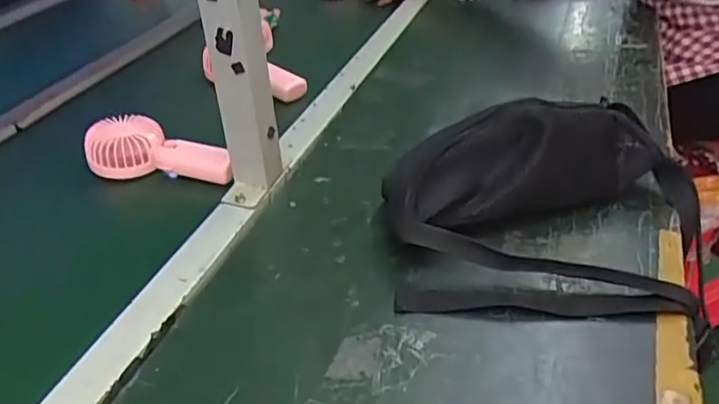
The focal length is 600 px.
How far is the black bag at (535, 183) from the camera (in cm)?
54.2
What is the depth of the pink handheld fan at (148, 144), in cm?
67.7
